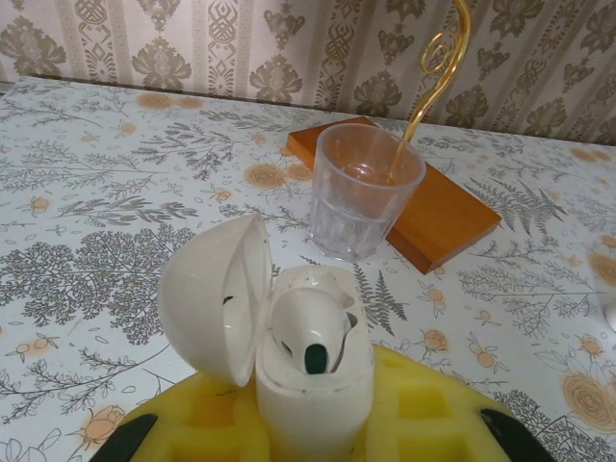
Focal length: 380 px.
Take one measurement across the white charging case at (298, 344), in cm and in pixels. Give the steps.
True span: about 4.2 cm
Edges: (186, 242), (370, 410)
Span in pixels = sqrt((370 - 186)^2 + (410 - 242)^2) = 249 px
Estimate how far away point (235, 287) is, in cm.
6.3
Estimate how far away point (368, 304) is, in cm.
29.4
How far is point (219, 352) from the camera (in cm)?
5.7
